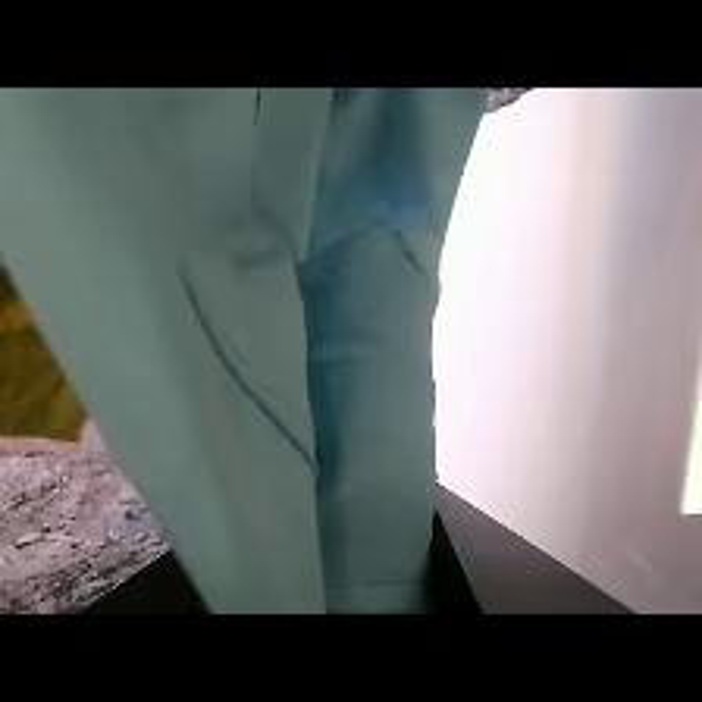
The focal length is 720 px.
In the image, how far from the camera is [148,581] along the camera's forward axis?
11.0cm
